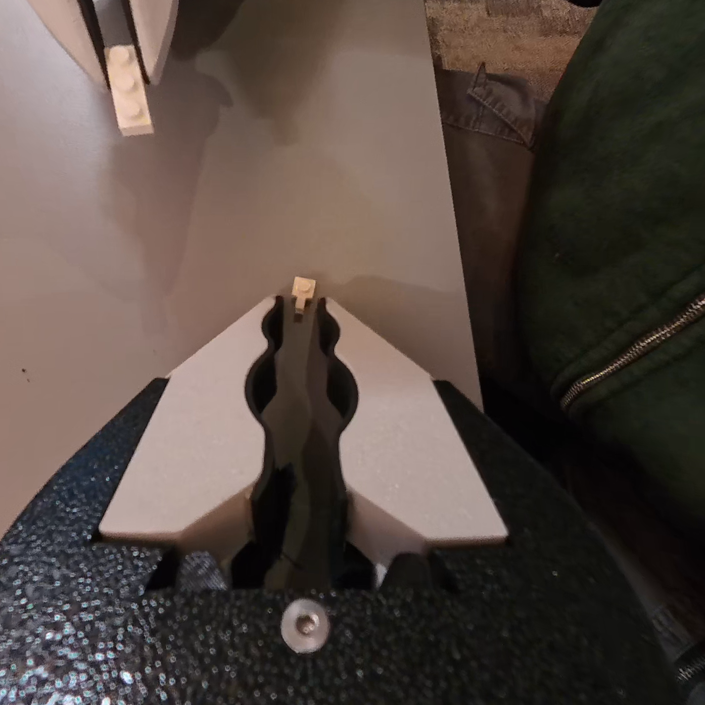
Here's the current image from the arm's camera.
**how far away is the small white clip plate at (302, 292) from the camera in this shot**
approximately 5.9 in

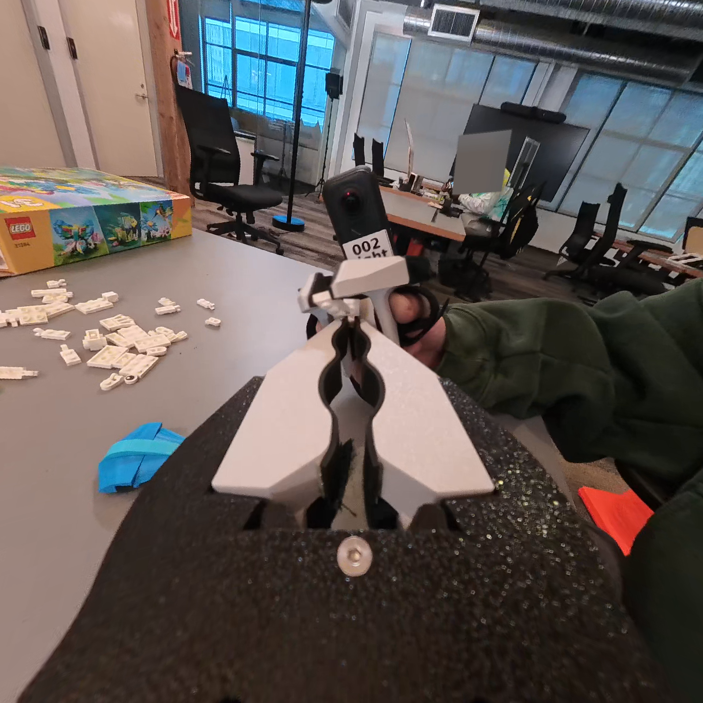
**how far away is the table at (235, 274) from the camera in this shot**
approximately 16.5 in

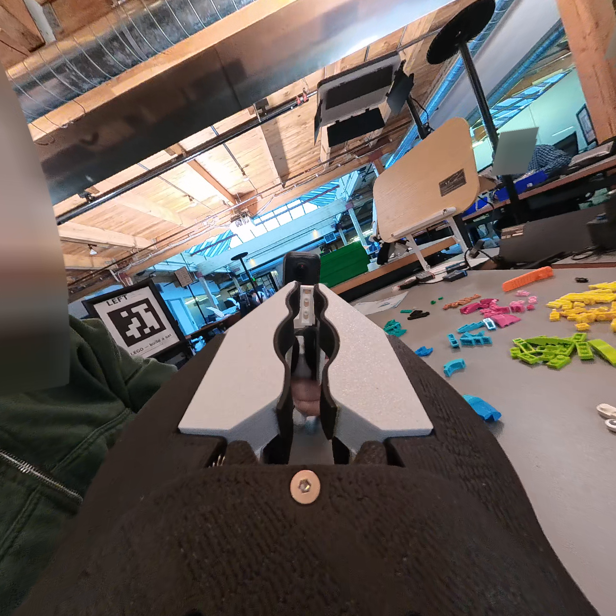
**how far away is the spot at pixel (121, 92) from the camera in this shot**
approximately 85.6 in

